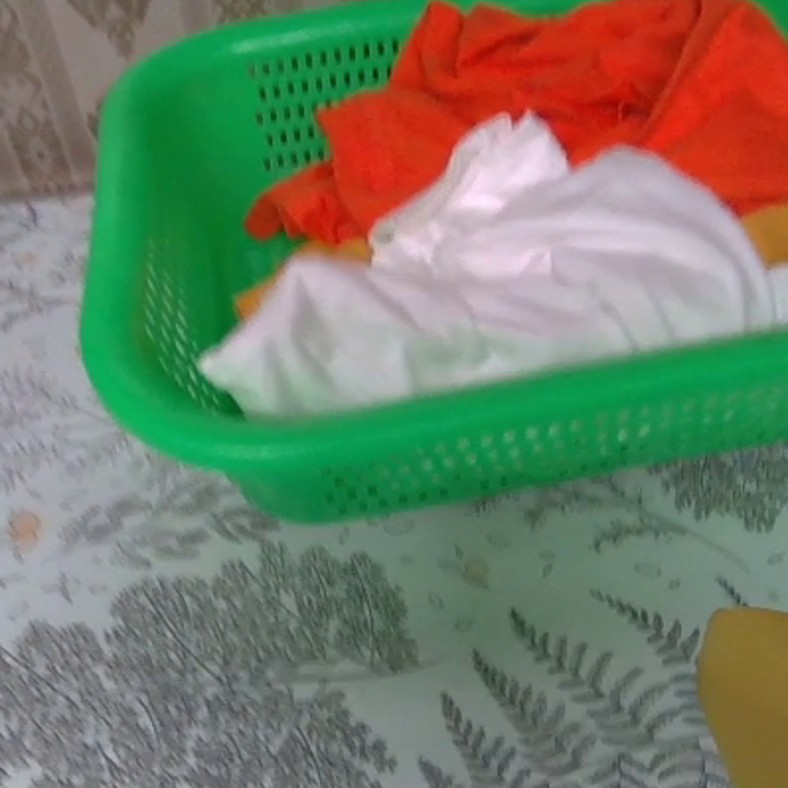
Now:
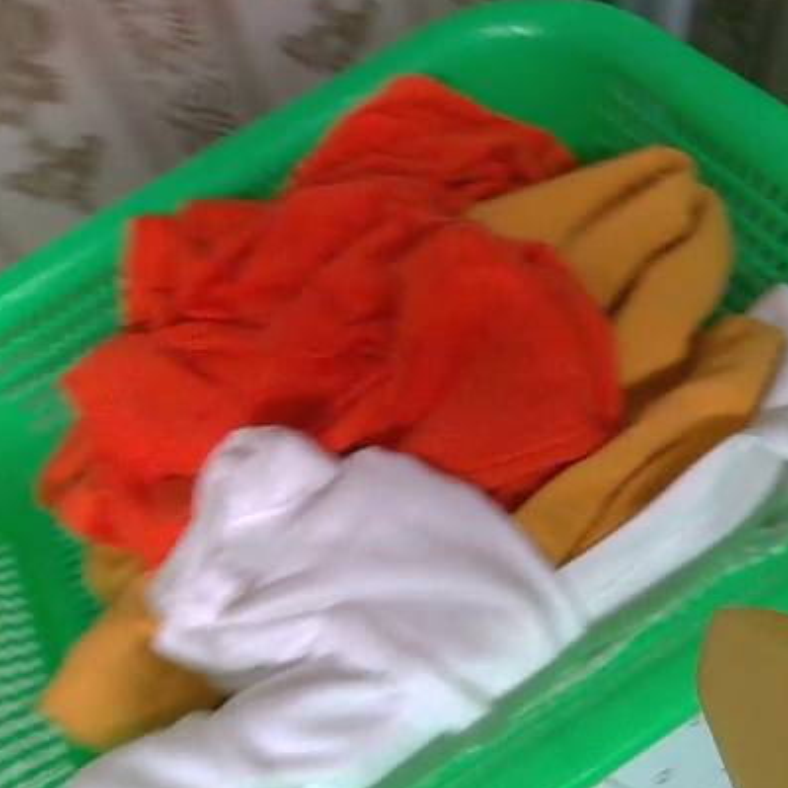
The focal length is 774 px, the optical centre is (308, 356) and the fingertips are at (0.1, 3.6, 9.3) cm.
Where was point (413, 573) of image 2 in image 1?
[641, 223]
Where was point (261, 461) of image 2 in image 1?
[518, 138]
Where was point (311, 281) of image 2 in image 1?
[586, 53]
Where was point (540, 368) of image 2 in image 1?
out of view
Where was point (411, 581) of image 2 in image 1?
[638, 229]
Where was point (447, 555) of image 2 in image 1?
[675, 221]
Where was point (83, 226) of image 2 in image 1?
[383, 0]
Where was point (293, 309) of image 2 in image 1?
[563, 68]
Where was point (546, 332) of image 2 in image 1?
out of view
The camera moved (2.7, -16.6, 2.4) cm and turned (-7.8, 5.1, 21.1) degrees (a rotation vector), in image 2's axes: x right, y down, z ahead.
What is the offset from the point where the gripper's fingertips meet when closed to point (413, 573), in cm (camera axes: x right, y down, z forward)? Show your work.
Match in image 1: (641, 223)
Lens distortion: small
Corrected for the turn = (641, 223) rotated by (7.8, -5.1, -21.1) degrees = (486, 18)
Disparity in y = 18 - 573 = -555 px
Pixels from centre = 18 - 356 = -338 px
Depth = (focal length * move down - pixels from centre * move ahead) / disparity = (774 * (-16.6) - (-338) * 2.4) / (-555) = (-12848.4 - (-811.2)) / (-555) = -12037.2 / (-555) = 21.7 cm
Right of the camera = (x - centre x) * depth / focal length = (413 - 308) * 21.7 / 774 = 2.9 cm
Down from the camera = (y - centre y) * depth / focal length = (573 - 356) * 21.7 / 774 = 6.1 cm
From the fingertips = (right, down, depth) - fingertips = (2.9, 6.1, 21.7) - (0.1, 3.6, 9.3) = (2.8, 2.5, 12.4) cm
Would the fingertips close on that exact spot? no
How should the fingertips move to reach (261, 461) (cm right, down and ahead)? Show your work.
Match in image 1: (518, 138)
Lens distortion: small
Corrected for the turn = (518, 138) rotated by (7.8, -5.1, -21.1) degrees = (341, -27)
Disparity in y = -27 - 461 = -488 px
Pixels from centre = -27 - 356 = -383 px
Depth = (focal length * move down - pixels from centre * move ahead) / disparity = (774 * (-16.6) - (-383) * 2.4) / (-488) = (-12848.4 - (-919.2)) / (-488) = -11929.2 / (-488) = 24.4 cm
Right of the camera = (x - centre x) * depth / focal length = (261 - 308) * 24.4 / 774 = -1.5 cm
Down from the camera = (y - centre y) * depth / focal length = (461 - 356) * 24.4 / 774 = 3.3 cm
From the fingertips = (right, down, depth) - fingertips = (-1.5, 3.3, 24.4) - (0.1, 3.6, 9.3) = (-1.6, -0.3, 15.1) cm
Would the fingertips close on that exact spot? no
